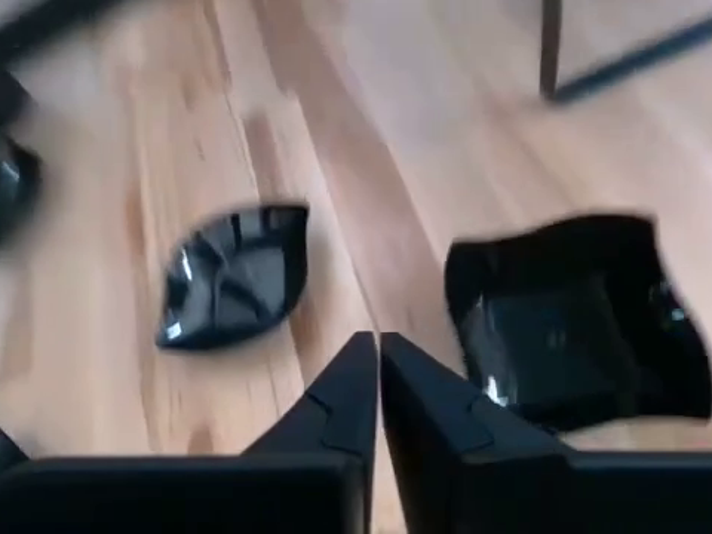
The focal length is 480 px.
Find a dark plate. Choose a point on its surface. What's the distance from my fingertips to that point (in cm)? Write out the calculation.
Where the fingertips would meet: pixel (383, 350), depth ≈ 10.9 cm
Dark plate: pixel (583, 346), depth ≈ 19.9 cm
Forward = object depth - fingertip depth = 19.9 - 10.9 = 9.0 cm
Right of the fingertips ≈ 9.2 cm
Down from the fingertips ≈ 1.4 cm
Distance = sqrt(forward^2 + right^2 + down^2) = sqrt(9.0^2 + 9.2^2 + 1.4^2) = 12.9 cm
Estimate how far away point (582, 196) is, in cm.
24.2
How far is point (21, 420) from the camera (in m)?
0.299
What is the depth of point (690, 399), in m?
0.166
